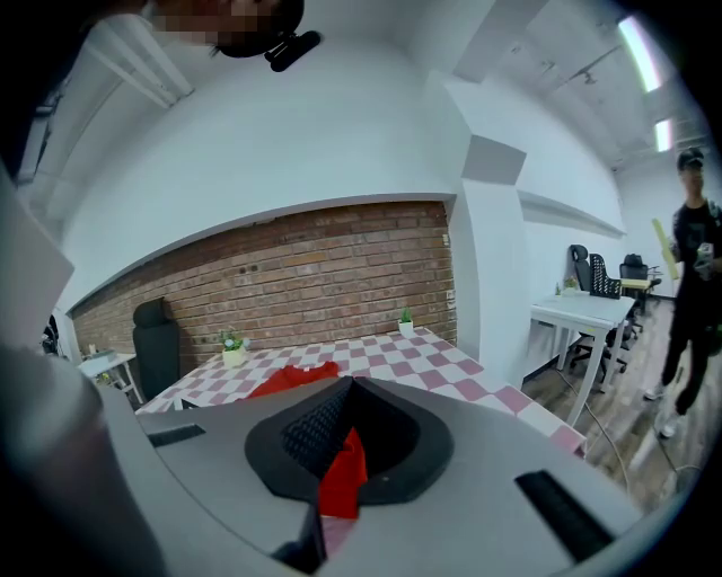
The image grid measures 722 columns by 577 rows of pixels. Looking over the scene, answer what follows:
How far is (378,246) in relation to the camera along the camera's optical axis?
84.3 centimetres

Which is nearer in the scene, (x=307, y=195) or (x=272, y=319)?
(x=307, y=195)

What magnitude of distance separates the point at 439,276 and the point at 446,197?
423 mm

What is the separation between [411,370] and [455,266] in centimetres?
64.7

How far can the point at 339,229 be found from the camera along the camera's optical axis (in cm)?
82.1

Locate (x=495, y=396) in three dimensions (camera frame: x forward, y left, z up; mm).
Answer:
(309, -342, -249)

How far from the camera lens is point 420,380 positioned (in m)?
0.454

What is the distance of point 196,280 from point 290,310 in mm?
625

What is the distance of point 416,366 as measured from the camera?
52.7cm

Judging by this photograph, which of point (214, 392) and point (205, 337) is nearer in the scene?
point (214, 392)

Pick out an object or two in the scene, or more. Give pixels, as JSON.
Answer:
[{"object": "standing person", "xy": [690, 282]}]

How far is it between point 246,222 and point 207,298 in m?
0.505

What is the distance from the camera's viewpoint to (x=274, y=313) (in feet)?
2.758

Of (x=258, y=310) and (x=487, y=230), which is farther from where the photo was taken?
(x=258, y=310)

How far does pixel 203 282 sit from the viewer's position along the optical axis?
0.792m

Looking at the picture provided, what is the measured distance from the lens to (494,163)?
22.28 inches

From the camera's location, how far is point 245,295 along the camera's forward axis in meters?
0.820

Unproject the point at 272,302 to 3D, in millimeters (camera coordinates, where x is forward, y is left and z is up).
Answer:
(834, 432, -42)
